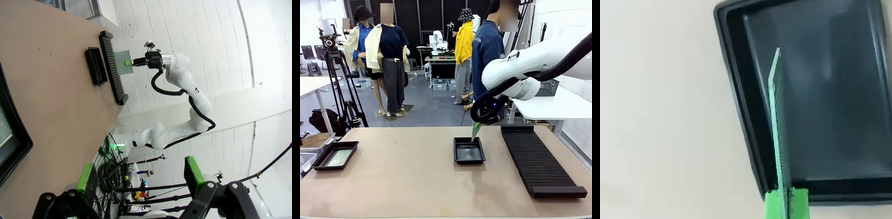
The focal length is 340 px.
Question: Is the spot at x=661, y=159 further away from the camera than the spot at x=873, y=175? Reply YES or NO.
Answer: YES.

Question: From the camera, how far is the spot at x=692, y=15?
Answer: I'd say 338 mm.

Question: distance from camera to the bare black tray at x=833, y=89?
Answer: Roughly 282 mm from the viewpoint.

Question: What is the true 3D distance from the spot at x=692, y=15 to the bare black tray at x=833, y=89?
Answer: 160 mm

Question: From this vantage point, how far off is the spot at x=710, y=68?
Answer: Maybe 343 mm.

